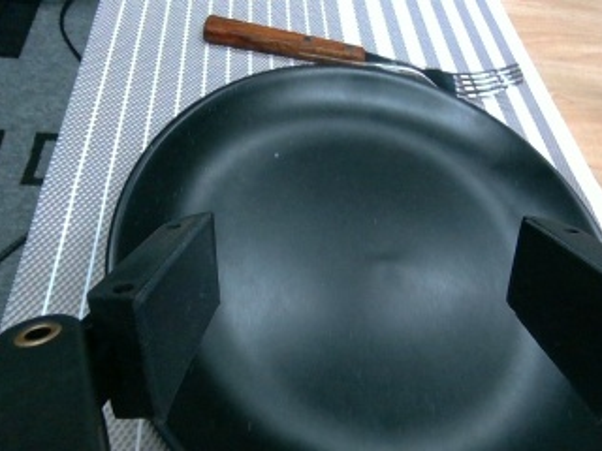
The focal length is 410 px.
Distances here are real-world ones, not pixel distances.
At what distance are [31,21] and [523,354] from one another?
136.1 centimetres

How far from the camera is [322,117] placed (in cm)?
21.2

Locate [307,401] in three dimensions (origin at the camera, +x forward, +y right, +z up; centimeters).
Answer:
(14.9, 0.3, -6.4)

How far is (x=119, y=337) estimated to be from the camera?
6.8cm

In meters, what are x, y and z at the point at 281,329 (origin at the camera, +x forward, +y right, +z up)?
(0.161, -0.008, -0.041)

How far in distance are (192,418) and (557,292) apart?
0.110 meters

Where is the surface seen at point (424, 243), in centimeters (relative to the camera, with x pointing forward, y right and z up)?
(19.2, 5.9, -0.9)

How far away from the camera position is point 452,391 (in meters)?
0.158

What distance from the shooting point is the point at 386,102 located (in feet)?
0.718

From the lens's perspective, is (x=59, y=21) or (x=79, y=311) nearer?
(x=79, y=311)

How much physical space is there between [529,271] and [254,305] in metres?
0.103

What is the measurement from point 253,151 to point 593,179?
212 millimetres

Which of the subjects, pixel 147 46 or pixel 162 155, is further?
pixel 147 46

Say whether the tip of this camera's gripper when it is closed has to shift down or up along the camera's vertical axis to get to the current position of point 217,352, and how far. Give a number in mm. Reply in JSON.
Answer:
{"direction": "down", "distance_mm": 38}

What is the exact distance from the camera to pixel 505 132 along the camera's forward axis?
214mm

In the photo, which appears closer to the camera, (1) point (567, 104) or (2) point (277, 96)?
(2) point (277, 96)

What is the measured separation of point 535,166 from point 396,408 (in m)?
0.144

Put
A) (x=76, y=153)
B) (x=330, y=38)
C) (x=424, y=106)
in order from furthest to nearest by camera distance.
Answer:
(x=330, y=38) > (x=424, y=106) > (x=76, y=153)

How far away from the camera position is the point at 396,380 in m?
0.157

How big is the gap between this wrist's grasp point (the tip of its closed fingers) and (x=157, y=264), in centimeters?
5.6

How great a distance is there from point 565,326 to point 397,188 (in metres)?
0.131

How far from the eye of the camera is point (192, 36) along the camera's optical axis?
251 millimetres

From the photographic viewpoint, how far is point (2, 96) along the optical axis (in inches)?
38.28

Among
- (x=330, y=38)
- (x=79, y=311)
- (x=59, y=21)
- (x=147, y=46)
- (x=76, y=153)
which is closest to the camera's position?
(x=79, y=311)

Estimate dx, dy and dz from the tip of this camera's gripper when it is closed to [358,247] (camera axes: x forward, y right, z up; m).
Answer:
(0.073, 0.009, -0.002)

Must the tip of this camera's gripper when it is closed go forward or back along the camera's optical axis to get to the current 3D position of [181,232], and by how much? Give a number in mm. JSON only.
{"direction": "back", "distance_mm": 24}

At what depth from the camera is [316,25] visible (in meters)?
0.277
